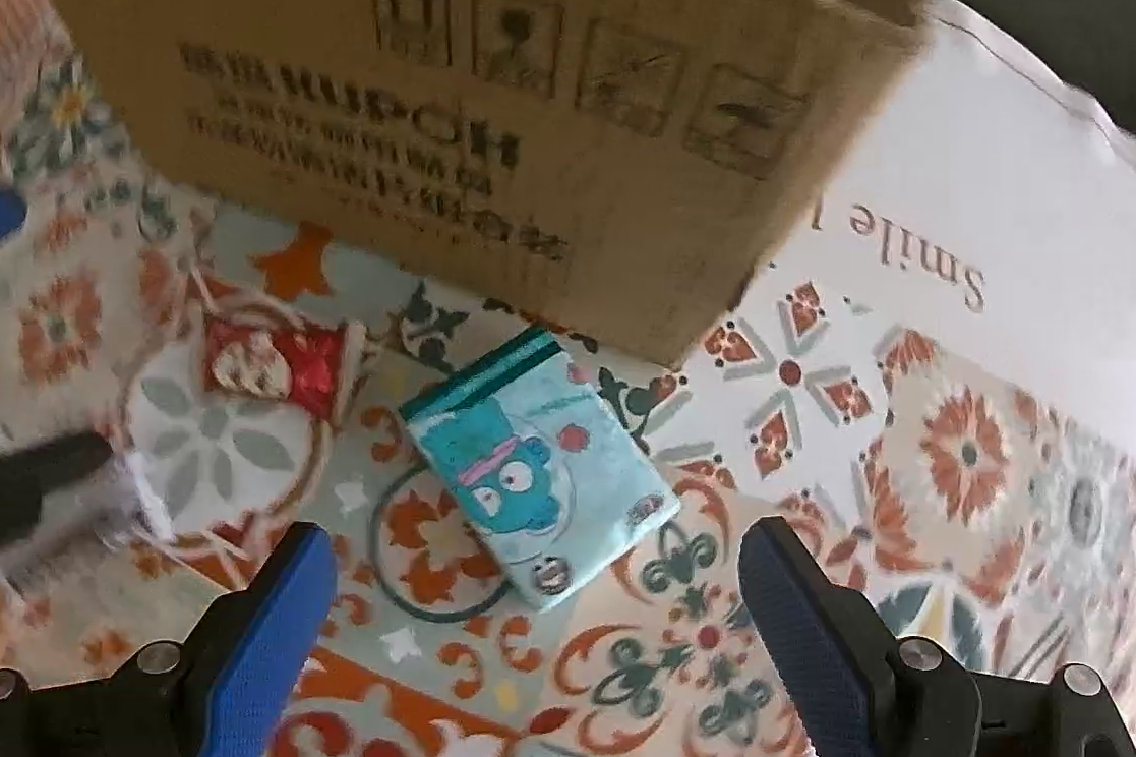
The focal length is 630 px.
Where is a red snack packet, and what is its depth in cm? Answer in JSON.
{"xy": [257, 354], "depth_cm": 19.1}
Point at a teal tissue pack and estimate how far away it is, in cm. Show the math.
Pixel: (539, 465)
Opposite edges: (472, 364), (609, 562)
Size in pixels = √((609 − 472)² + (562 − 364)²) = 241 px
Actual size ≈ 6.9 cm
Distance = focal length × actual size / size in pixels = 630 × 6.9 / 241 = 18.0 cm
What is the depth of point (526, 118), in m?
0.121
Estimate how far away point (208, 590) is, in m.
0.181
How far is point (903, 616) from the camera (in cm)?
19.1
